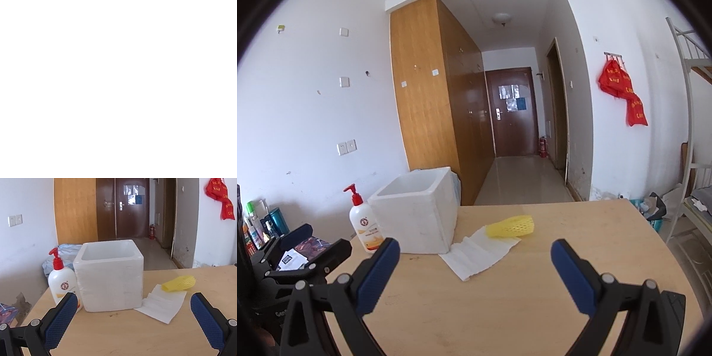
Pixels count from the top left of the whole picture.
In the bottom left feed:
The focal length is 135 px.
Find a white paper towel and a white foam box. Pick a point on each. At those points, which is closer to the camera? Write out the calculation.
White paper towel: pixel (162, 304), depth ≈ 37.8 cm
White foam box: pixel (109, 277), depth ≈ 31.9 cm
Depths: 31.9 < 37.8
Closer: white foam box
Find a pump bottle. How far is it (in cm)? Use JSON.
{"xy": [62, 281], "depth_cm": 29.7}
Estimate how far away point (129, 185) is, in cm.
361.1
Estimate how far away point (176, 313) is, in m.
0.343
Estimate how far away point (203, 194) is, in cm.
139.3
